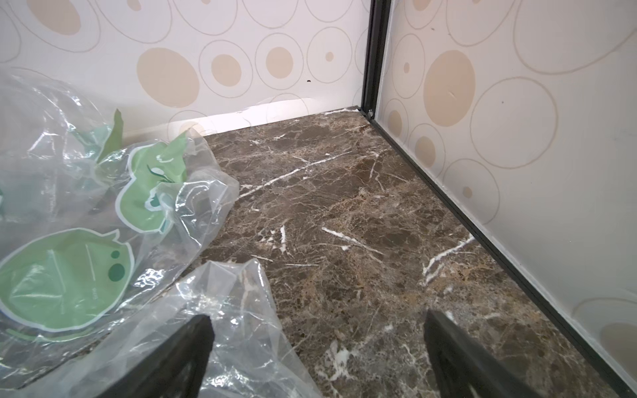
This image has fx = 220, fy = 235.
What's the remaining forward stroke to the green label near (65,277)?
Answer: Around 9.5 cm forward.
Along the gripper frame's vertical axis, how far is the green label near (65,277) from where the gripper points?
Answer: The gripper should go 7.2 cm down.
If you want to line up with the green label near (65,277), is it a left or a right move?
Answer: Left, as far as I can tell.
